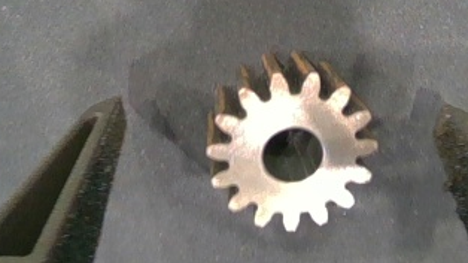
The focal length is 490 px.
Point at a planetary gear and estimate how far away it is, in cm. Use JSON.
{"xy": [291, 118], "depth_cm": 11.0}
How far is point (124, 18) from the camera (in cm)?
12.8
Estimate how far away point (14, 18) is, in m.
0.126
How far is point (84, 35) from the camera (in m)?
0.129
